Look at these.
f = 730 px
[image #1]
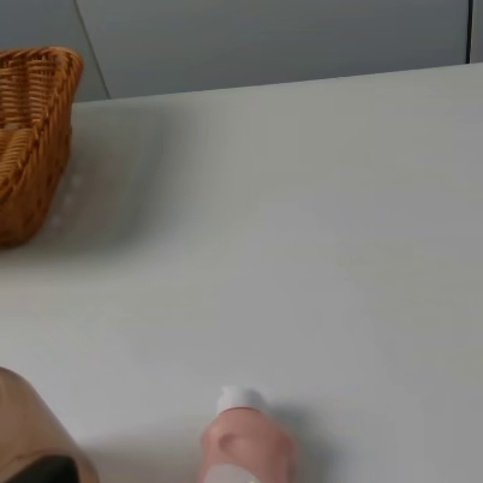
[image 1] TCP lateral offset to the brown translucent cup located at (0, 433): Left 15 cm.
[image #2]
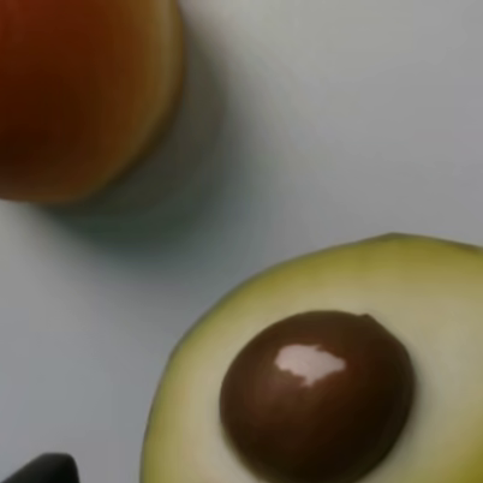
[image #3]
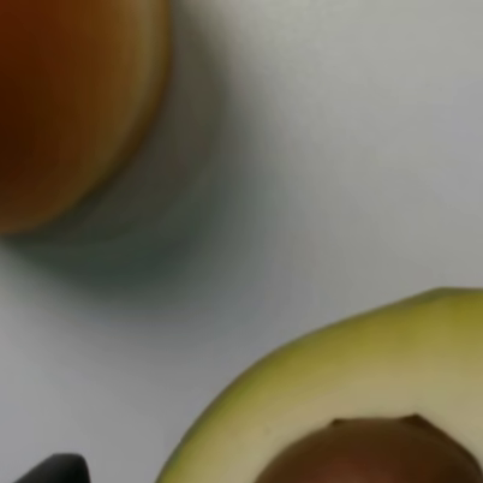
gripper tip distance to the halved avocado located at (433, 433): 2 cm.
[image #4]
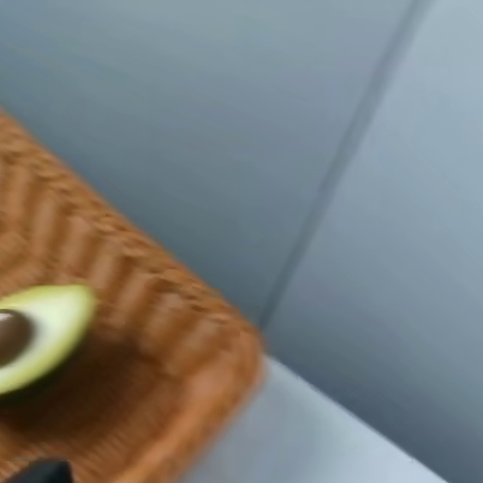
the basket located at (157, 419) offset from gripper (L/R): Left 11 cm.
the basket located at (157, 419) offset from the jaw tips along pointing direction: 30 cm.
